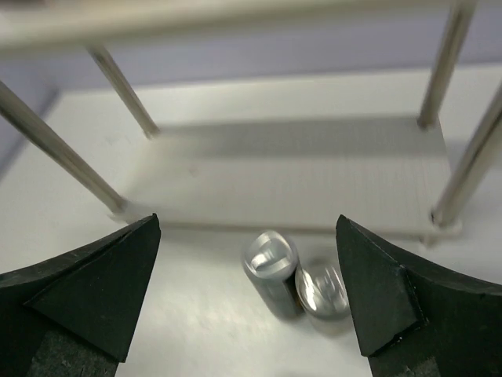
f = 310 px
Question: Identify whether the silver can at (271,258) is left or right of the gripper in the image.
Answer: Right

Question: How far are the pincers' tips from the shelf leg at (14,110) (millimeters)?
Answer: 315 mm

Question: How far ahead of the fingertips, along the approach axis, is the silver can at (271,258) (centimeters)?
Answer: 6.1 cm

